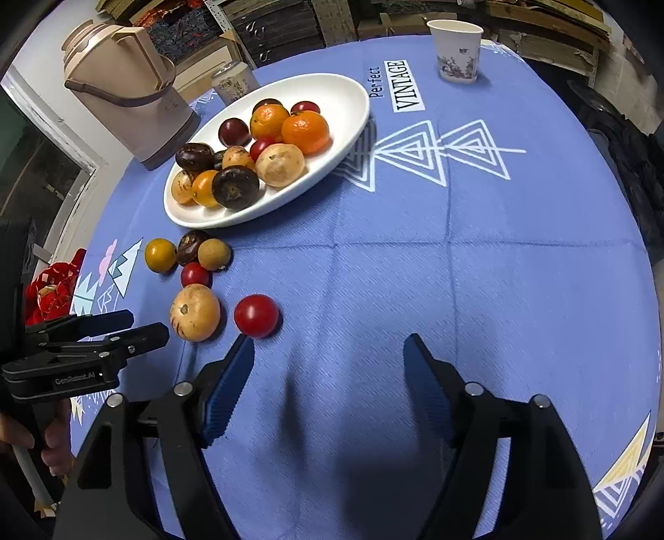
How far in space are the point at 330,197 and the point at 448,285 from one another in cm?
11.9

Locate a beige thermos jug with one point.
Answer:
(125, 87)

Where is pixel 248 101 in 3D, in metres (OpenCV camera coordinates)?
(-0.116, -0.252, 0.299)

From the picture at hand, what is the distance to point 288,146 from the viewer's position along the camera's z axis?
19.7 centimetres

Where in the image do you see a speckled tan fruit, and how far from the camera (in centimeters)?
[194,312], 17.1 centimeters

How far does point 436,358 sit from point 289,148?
193 mm

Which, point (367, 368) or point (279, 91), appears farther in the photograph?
point (279, 91)

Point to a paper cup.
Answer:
(457, 50)

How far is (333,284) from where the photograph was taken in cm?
17.7

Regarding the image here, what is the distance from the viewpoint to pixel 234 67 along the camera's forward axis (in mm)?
264

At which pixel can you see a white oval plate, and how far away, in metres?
(357, 104), 0.220 metres

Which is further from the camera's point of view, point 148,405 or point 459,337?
point 459,337

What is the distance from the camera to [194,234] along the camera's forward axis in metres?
0.22

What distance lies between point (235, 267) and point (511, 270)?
0.21m

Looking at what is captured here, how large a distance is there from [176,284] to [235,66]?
1.043ft

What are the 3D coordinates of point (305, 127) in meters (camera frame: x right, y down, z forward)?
(-0.020, -0.130, 0.200)

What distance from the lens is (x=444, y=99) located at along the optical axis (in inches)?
8.72

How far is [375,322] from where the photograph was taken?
6.23 inches

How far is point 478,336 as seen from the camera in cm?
13.3

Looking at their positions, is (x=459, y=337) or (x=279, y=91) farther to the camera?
(x=279, y=91)

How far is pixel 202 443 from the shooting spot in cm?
6.1
